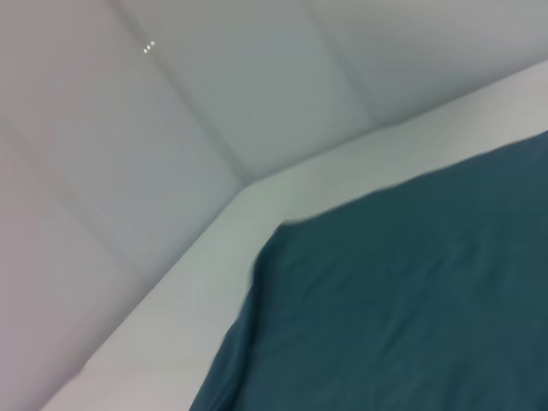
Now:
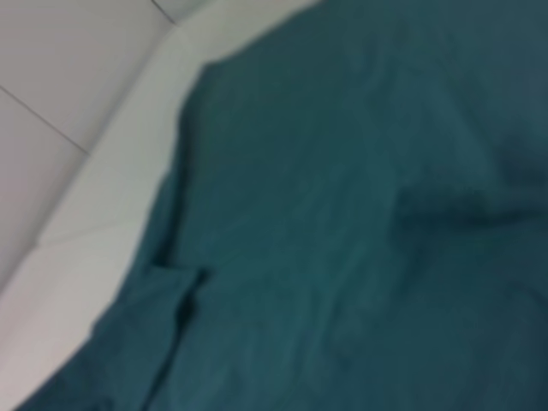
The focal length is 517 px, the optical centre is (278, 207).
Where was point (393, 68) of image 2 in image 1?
[506, 263]
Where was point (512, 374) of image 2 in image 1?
out of view
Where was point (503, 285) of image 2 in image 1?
out of view
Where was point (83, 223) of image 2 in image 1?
[133, 362]
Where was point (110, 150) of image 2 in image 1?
[175, 289]
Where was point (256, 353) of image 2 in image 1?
out of view
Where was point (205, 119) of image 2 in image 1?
[283, 277]
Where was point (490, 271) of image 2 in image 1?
out of view
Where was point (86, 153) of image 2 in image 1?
[149, 288]
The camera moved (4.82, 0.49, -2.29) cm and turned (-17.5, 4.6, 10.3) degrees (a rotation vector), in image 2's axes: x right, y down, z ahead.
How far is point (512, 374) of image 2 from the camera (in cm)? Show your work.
Match in image 1: out of view, so can't triangulate
Depth: about 24.3 cm
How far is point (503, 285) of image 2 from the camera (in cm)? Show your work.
Match in image 1: out of view, so can't triangulate
Depth: about 27.3 cm
